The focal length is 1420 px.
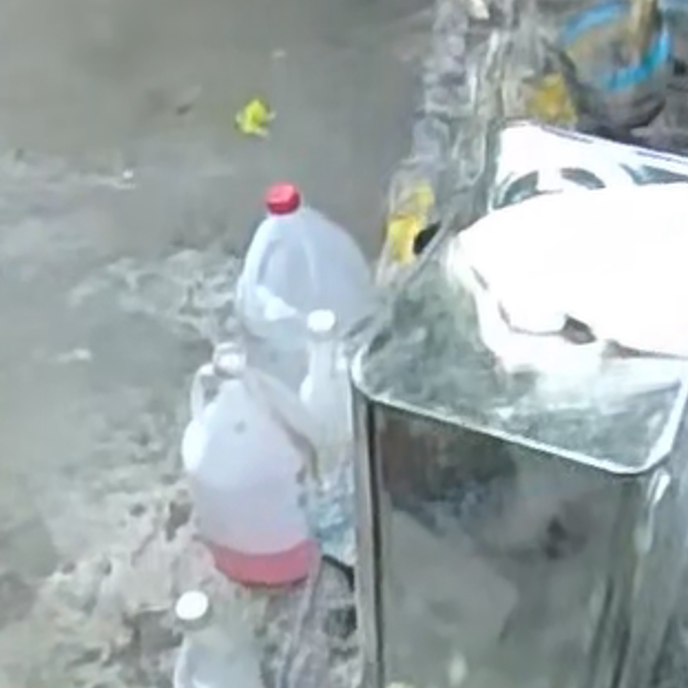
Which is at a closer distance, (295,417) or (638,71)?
(638,71)

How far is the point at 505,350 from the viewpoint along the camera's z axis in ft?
1.55

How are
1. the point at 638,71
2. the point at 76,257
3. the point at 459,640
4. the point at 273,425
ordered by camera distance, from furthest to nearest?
the point at 76,257, the point at 273,425, the point at 638,71, the point at 459,640

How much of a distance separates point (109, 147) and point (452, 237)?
1.97 m

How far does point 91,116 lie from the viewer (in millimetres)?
2461

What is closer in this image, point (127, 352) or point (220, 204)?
point (127, 352)

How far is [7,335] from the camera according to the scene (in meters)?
1.98

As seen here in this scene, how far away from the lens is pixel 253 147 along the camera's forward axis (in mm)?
2305

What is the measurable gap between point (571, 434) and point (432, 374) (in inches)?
2.00

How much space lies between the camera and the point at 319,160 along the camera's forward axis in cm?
226.7

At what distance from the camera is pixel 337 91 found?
231.6cm

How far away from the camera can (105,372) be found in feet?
6.22

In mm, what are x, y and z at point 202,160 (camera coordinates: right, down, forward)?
(-229, -299, 2324)

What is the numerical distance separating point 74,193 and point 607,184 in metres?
1.79

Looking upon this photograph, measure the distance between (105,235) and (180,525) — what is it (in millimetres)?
601

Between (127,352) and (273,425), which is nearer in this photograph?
(273,425)

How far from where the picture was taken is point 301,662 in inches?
26.46

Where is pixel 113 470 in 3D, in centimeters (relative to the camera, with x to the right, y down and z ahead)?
(-27.8, 15.2, 175.6)

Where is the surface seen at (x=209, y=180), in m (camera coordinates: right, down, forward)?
(-0.209, -0.254, 2.218)

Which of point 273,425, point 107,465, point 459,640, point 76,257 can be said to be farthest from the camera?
point 76,257

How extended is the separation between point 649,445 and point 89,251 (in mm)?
1749

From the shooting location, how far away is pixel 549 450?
430 mm

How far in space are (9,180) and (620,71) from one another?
1.49 m
